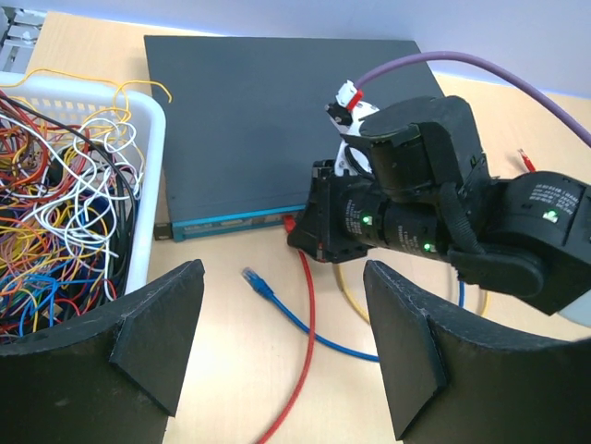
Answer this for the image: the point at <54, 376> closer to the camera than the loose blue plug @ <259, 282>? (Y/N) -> Y.
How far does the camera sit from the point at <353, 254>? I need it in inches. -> 14.1 in.
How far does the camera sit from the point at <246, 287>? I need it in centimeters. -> 40.8 cm.
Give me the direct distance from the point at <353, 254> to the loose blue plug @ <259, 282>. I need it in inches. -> 4.6 in.
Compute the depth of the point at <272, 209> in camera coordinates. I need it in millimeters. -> 410 mm.
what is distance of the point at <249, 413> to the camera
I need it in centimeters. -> 35.4 cm.
